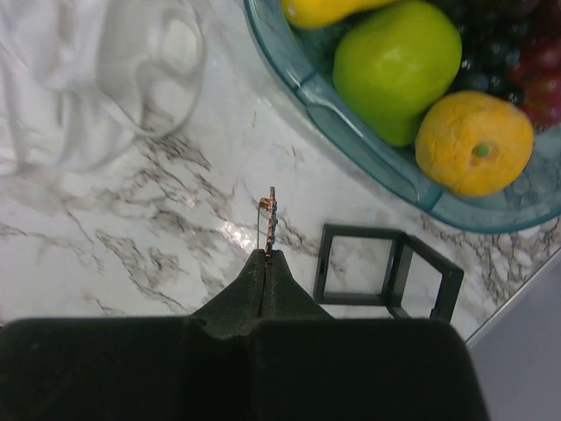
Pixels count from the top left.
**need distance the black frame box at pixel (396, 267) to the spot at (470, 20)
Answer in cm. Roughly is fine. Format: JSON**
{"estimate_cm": 19}

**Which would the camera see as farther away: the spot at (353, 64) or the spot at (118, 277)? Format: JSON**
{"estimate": "spot at (118, 277)"}

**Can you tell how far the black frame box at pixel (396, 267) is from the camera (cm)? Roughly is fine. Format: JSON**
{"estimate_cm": 30}

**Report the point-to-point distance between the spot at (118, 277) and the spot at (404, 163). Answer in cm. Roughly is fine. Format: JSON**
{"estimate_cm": 23}

